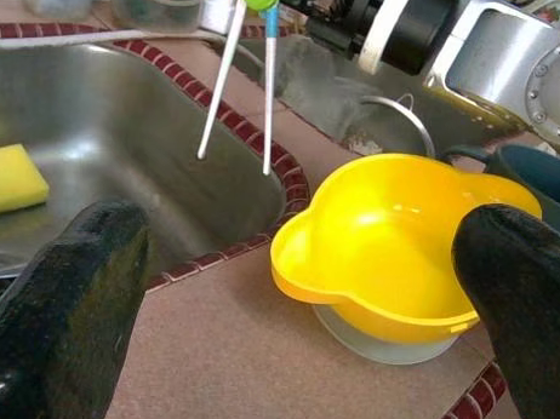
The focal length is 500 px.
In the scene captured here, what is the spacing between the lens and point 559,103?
0.742ft

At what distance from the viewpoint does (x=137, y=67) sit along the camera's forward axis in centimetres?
50.7

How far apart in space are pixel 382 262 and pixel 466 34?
133 mm

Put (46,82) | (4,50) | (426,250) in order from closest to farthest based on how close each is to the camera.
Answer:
(426,250) → (4,50) → (46,82)

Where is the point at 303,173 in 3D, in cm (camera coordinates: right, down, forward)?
(1.9, -3.0, 40.9)

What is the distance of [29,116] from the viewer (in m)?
0.499

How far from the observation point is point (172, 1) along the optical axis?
0.503m

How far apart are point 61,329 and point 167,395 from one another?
0.575ft

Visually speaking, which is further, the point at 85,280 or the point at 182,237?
the point at 182,237

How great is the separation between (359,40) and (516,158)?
153mm

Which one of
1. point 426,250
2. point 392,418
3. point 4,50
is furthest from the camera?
point 4,50

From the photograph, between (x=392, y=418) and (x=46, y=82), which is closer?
(x=392, y=418)

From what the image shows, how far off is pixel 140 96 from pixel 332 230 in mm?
324

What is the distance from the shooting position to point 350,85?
82.6 centimetres

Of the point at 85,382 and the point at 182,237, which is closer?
the point at 85,382

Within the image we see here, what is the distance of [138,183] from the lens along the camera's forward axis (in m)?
0.548

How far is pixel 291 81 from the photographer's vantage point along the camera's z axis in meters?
0.701

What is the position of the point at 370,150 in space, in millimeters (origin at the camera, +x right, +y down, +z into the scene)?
(146, -96, 792)

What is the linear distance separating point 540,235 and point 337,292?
157mm

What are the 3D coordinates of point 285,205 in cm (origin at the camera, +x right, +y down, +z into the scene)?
(0.4, -0.4, 39.2)

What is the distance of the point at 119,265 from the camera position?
0.083 metres

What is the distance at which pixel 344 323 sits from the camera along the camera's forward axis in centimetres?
27.5

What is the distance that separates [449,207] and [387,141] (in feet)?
1.775
